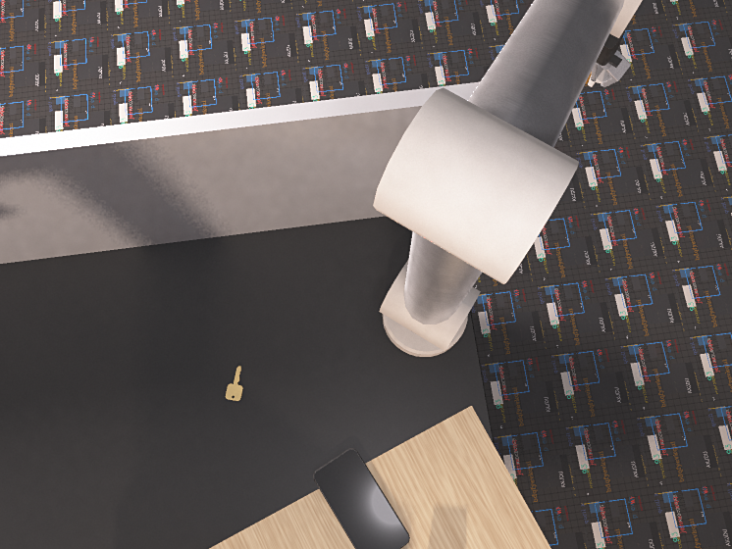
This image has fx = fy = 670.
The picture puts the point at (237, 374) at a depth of 99.1 cm.
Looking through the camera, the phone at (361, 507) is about 93.9 cm away.
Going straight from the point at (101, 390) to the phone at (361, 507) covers 41.4 cm.
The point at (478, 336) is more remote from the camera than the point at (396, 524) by 77.7 cm.
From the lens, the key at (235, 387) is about 98.5 cm away.
